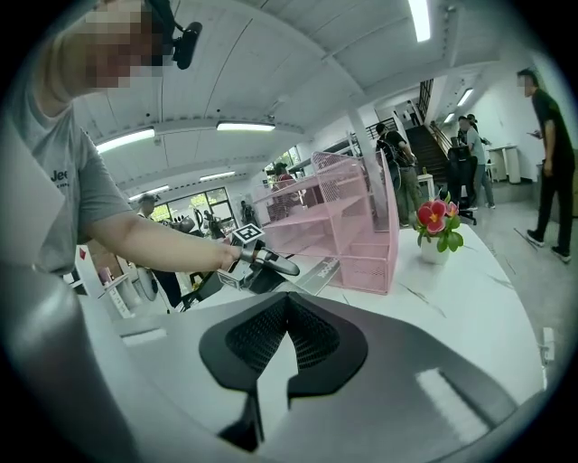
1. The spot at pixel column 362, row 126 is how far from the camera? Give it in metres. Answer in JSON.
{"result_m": 2.39}
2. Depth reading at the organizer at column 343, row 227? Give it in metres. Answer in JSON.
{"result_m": 0.27}
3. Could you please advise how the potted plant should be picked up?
Grip it gently by its white pot and keep it upright, avoiding the flowers and leaves.
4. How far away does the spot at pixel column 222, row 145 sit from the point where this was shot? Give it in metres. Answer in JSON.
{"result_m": 2.98}
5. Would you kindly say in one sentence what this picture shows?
It shows a wide-angle view from a gripper over a white tabletop with a pink mesh shelf and a flowering plant, while a person reaches in and others stand in the room behind.
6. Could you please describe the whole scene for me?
A fisheye view shows a white table with a pink mesh organizer and a small potted plant with red flowers, with dark gripper jaws in the foreground. A person in a grey T-shirt reaches in from the left, holding a device with a square black-and-white marker near it. Behind them is a bright indoor space with a white ceiling, strip lights, a staircase and several other people.
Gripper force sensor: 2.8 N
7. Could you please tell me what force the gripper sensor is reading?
It reads 2.8 N.
